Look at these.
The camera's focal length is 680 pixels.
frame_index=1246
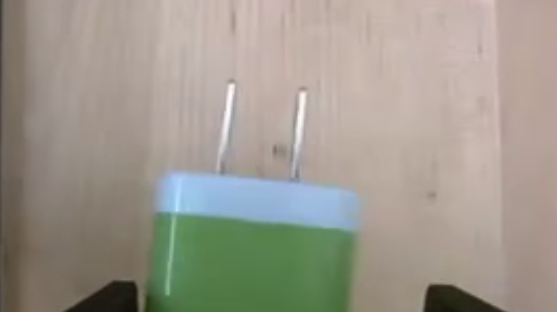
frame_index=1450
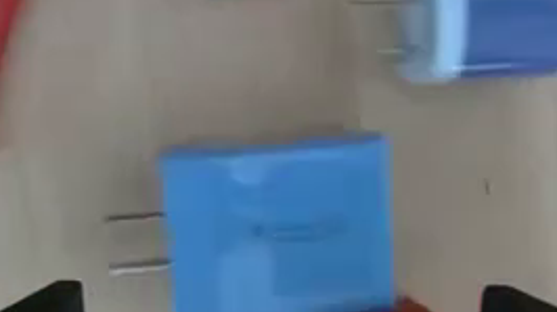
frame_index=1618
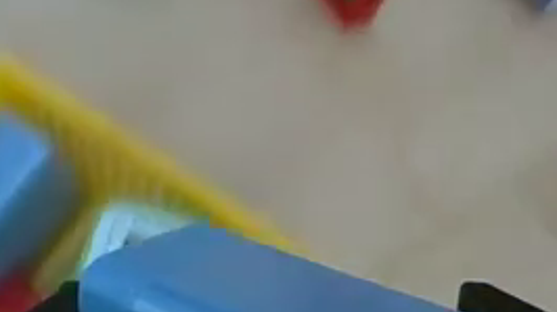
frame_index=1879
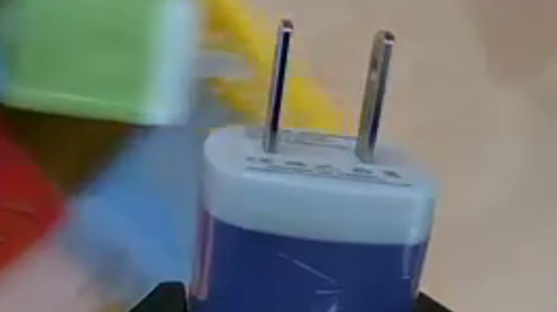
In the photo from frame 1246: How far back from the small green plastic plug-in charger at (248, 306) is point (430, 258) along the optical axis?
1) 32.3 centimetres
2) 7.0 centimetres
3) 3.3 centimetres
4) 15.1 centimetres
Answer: 3
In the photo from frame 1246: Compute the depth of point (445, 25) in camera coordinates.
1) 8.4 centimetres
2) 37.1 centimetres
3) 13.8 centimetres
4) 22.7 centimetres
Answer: 3
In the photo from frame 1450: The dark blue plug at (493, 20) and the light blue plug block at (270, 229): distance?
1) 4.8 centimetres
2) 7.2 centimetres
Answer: 2
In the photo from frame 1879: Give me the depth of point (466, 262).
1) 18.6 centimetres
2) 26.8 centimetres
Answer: 2
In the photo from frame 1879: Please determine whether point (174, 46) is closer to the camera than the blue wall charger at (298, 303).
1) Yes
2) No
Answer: 2
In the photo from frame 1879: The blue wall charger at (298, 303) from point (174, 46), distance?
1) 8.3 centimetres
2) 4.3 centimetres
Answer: 1
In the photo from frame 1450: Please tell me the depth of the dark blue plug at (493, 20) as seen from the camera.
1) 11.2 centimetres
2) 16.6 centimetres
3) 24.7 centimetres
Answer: 2
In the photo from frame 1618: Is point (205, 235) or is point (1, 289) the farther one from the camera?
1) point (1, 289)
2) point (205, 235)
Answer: 1
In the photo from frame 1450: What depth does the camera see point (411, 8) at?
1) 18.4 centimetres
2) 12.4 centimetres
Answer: 1
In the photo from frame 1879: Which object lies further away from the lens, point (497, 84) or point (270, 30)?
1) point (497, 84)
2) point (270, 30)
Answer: 1
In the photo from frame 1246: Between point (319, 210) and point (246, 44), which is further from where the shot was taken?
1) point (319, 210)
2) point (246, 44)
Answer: 2
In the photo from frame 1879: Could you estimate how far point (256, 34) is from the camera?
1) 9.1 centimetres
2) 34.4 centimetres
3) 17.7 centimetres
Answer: 3
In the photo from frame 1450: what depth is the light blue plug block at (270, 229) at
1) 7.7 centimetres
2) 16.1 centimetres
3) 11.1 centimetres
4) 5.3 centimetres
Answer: 2
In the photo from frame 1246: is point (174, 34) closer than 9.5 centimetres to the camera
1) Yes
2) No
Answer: 2
